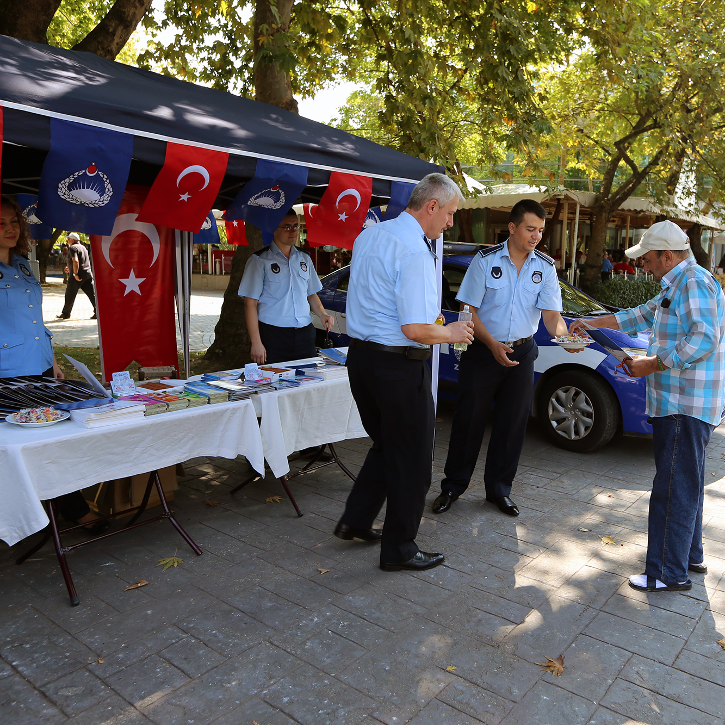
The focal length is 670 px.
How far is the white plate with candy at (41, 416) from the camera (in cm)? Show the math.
Opposite edges: (5, 418), (69, 415)
Real size: about 31.8 cm
Size in pixels = sqrt((69 - 5)^2 + (418 - 415)^2) = 64 px
Depth = focal length * real size / size in pixels = 670 * 31.8 / 64 = 332.9 cm
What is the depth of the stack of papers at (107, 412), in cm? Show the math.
Opposite edges: (73, 420), (144, 405)
Real size: about 37.3 cm
Size in pixels = sqrt((144 - 73)^2 + (420 - 405)^2) = 73 px
Depth = focal length * real size / size in pixels = 670 * 37.3 / 73 = 342.3 cm
